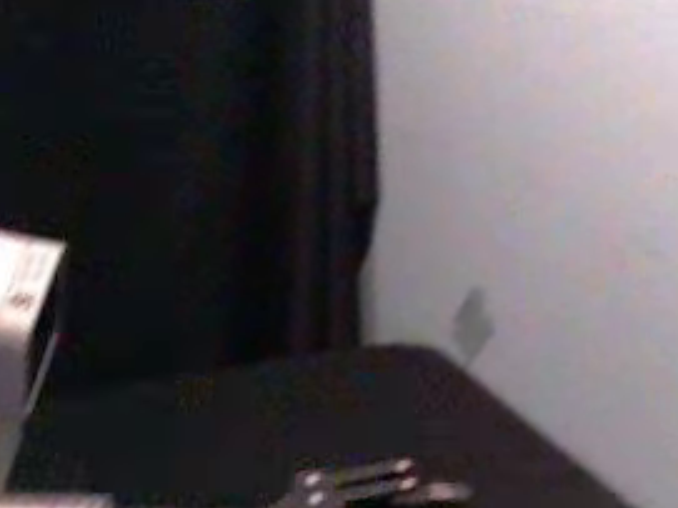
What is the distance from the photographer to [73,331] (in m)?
0.981

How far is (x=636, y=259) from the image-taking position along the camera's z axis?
24.99 inches

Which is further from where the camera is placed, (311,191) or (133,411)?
(311,191)

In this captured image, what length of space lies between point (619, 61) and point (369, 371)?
14.51 inches

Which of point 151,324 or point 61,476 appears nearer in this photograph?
point 61,476

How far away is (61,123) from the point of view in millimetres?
928

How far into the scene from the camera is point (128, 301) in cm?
99.2

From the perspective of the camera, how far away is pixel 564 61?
27.05 inches

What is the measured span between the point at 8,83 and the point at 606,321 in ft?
1.825

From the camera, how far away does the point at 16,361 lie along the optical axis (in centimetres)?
28.9

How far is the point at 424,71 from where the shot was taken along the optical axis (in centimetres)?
88.6

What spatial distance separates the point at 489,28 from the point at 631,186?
20.9 centimetres

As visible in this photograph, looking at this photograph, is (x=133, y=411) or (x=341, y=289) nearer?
(x=133, y=411)

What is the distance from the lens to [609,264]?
662 millimetres

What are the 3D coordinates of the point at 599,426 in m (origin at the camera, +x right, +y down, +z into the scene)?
(0.189, 0.125, 0.694)

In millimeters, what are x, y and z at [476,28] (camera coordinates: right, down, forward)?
(112, -181, 793)

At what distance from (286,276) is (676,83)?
1.728ft

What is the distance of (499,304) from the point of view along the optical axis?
808 mm

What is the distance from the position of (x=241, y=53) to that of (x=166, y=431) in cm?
38.4

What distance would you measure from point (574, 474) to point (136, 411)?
34.5 cm

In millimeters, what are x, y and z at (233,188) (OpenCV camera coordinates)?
(-100, -63, 1000)
